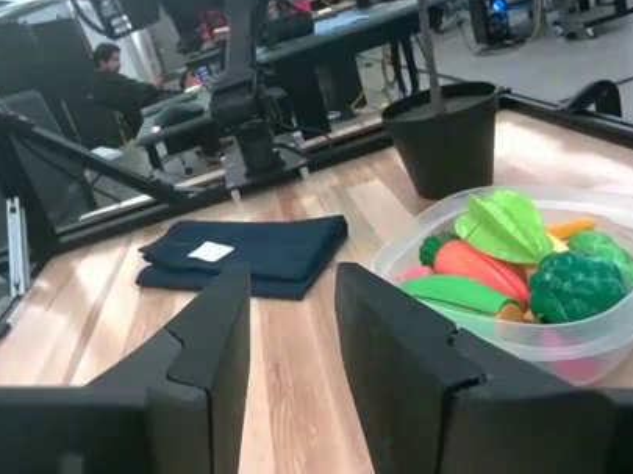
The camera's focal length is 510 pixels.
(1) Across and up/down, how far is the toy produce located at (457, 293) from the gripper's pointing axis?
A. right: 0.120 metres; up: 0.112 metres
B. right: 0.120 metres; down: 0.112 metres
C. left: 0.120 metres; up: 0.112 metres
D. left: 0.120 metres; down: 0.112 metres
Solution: B.
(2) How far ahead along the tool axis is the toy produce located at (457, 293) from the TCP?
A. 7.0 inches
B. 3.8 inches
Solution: A.
